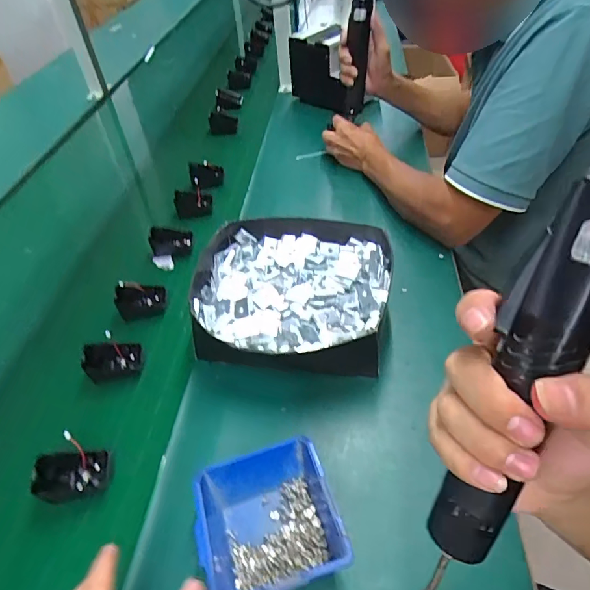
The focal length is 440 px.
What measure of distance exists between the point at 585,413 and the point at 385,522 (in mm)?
284

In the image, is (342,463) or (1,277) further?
(1,277)

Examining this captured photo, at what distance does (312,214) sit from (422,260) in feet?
0.68

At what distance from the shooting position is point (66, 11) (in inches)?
44.71

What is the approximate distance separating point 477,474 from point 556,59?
0.51 m

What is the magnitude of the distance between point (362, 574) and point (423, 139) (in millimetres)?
866

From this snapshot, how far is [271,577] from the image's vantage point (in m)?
0.38

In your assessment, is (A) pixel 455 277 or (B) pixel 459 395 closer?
(B) pixel 459 395

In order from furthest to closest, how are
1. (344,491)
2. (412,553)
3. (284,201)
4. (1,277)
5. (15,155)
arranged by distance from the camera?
(1,277)
(15,155)
(284,201)
(344,491)
(412,553)

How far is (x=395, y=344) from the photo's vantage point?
1.815 ft

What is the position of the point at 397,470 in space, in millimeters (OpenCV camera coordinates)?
(103, 176, 444)

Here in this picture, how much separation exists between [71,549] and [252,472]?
469mm

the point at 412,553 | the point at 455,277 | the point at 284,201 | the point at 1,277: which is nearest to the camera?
the point at 412,553

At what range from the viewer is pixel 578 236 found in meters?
0.18

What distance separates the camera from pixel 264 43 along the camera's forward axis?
1512 mm

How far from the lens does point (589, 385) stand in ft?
0.61

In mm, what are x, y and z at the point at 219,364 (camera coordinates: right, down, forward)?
(-92, 85, 539)

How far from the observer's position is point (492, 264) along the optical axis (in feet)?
2.50

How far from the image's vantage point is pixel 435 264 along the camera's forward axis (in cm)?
65.5

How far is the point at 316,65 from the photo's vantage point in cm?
98.2

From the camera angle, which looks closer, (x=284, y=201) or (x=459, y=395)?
(x=459, y=395)

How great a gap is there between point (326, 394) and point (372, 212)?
0.36 metres

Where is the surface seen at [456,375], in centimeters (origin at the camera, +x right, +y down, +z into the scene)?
(7.9, 3.9, 21.6)
